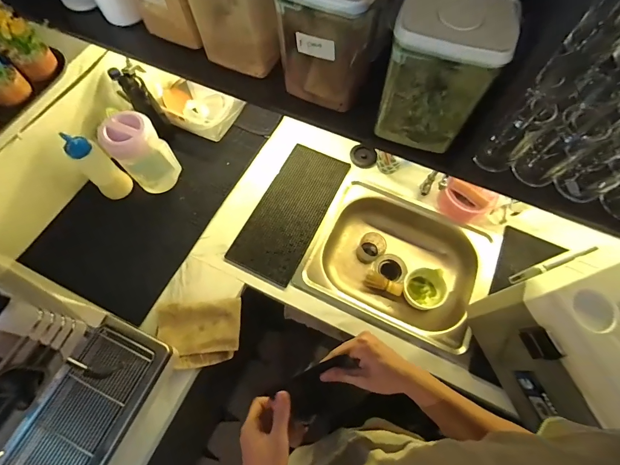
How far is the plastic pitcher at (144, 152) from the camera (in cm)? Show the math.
Edges: (106, 117), (174, 186)
Real span ≈ 27.3 cm
Span in pixels = sqrt((174 - 106)^2 + (186 - 117)^2) = 97 px
Focal length ≈ 320 px
Distance = focal length * real span / span in pixels = 320 * 27.3 / 97 = 90.1 cm
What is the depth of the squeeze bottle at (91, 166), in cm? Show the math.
Edges: (61, 132), (126, 197)
Real span ≈ 25.7 cm
Span in pixels = sqrt((126 - 61)^2 + (197 - 132)^2) = 92 px
Distance = focal length * real span / span in pixels = 320 * 25.7 / 92 = 89.4 cm
